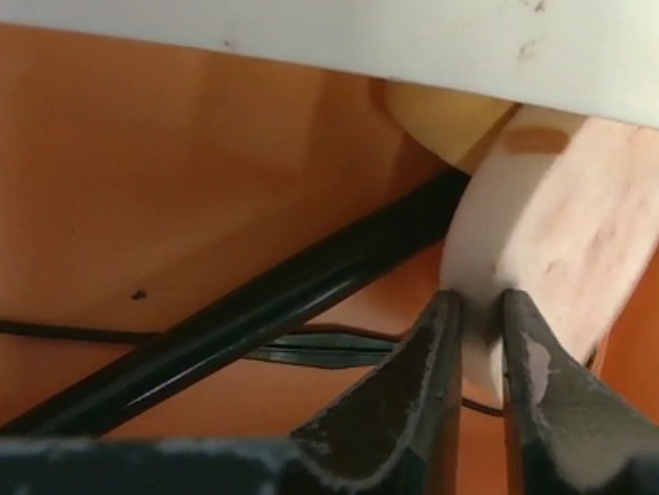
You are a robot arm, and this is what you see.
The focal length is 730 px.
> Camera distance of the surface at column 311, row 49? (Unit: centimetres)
9.4 centimetres
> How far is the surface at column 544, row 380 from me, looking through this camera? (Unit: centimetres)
9.0 centimetres
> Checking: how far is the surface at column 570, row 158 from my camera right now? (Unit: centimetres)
14.0 centimetres
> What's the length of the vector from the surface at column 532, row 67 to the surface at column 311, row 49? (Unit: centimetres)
3.1 centimetres
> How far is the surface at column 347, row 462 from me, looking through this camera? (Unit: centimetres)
6.9 centimetres
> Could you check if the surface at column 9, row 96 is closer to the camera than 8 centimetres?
no
